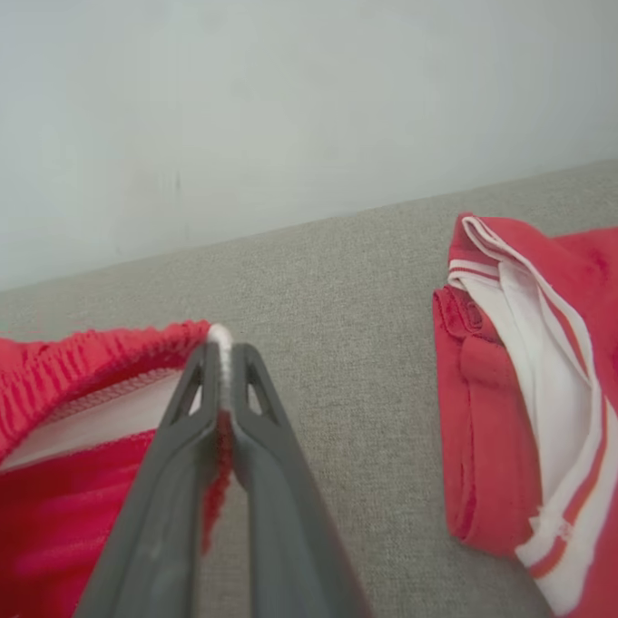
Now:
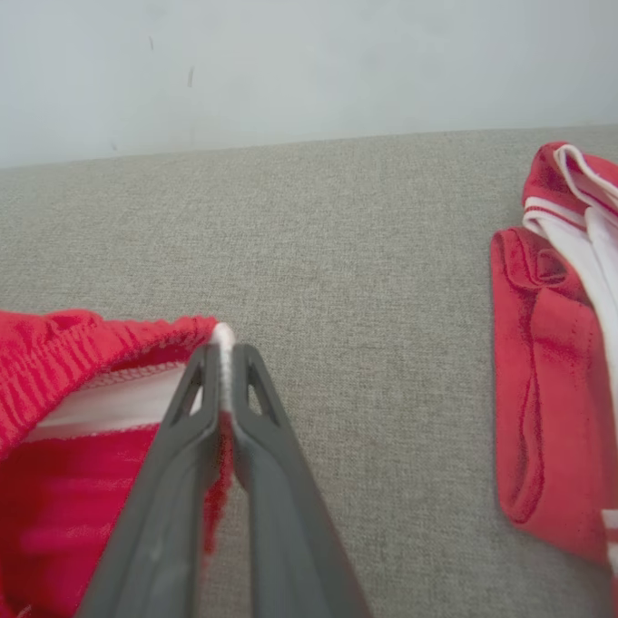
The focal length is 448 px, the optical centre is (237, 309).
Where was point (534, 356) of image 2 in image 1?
[470, 394]
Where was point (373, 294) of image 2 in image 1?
[337, 358]
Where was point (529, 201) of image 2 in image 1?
[452, 263]
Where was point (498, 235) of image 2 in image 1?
[435, 294]
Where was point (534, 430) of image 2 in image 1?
[470, 458]
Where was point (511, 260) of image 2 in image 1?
[447, 314]
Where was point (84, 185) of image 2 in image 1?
[93, 294]
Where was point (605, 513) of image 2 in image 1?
[531, 520]
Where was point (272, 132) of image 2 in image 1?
[257, 220]
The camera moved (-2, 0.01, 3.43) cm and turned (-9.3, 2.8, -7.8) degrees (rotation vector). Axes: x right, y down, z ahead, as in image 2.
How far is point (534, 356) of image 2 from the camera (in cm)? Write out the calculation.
Same point in image 1: (470, 394)
Lens distortion: small
Corrected for the turn = (470, 394) rotated by (9.3, -2.8, 7.8) degrees = (430, 347)
Shift in x = 430 - 534 = -104 px
Pixels from centre = 430 - 237 = 193 px
Depth = (focal length * move right - pixels from centre * move ahead) / shift = (448 * (-2) - 193 * 3.43) / (-104) = (-896 - 661.99) / (-104) = -1557.99 / (-104) = 15.0 cm
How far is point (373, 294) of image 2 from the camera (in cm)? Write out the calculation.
Same point in image 1: (337, 358)
Lens distortion: small
Corrected for the turn = (337, 358) rotated by (9.3, -2.8, 7.8) degrees = (311, 297)
Shift in x = 311 - 373 = -62 px
Pixels from centre = 311 - 237 = 74 px
Depth = (focal length * move right - pixels from centre * move ahead) / shift = (448 * (-2) - 74 * 3.43) / (-62) = (-896 - 253.82) / (-62) = -1149.82 / (-62) = 18.5 cm
